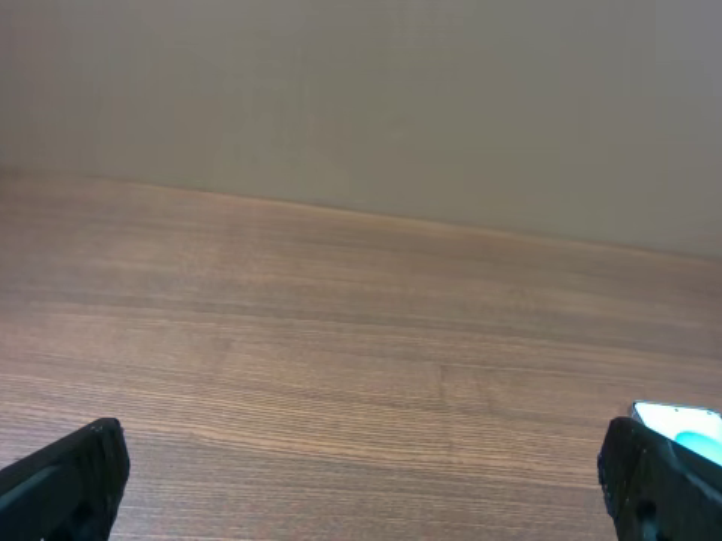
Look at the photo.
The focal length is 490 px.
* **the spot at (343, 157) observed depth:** 0.591 meters
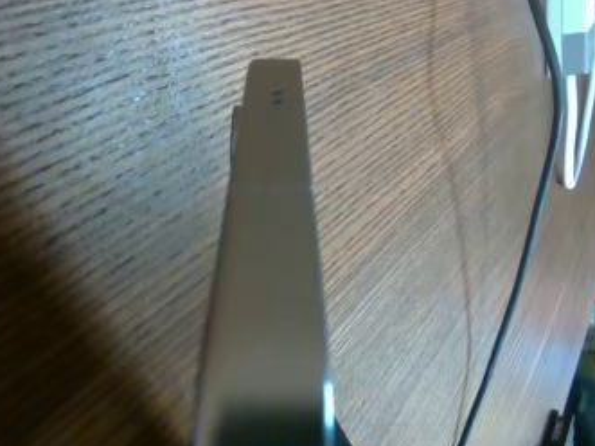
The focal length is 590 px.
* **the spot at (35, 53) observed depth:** 0.093 meters
